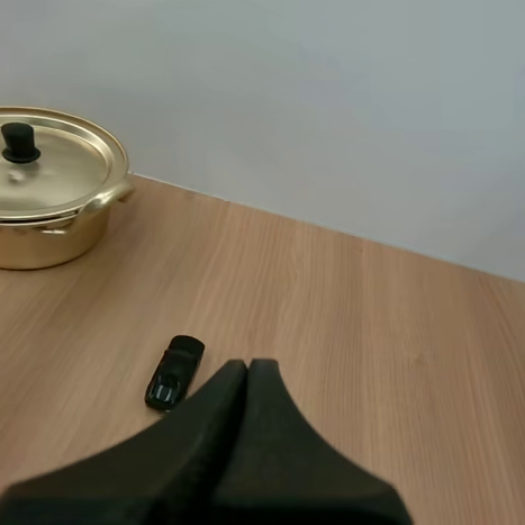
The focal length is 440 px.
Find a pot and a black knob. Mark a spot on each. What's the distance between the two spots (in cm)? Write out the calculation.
Pot: pixel (32, 179), depth ≈ 35.1 cm
Black knob: pixel (19, 151), depth ≈ 35.5 cm
Difference in the image plane ≈ 2.7 cm
Depth difference = 35.5 − 35.1 = 0.4 cm
Distance = √(difference in the image plane² + depth difference²) = √(2.7² + 0.4²) = 2.7 cm
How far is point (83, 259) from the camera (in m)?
0.402
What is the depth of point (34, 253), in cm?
35.8
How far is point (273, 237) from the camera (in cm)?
49.5
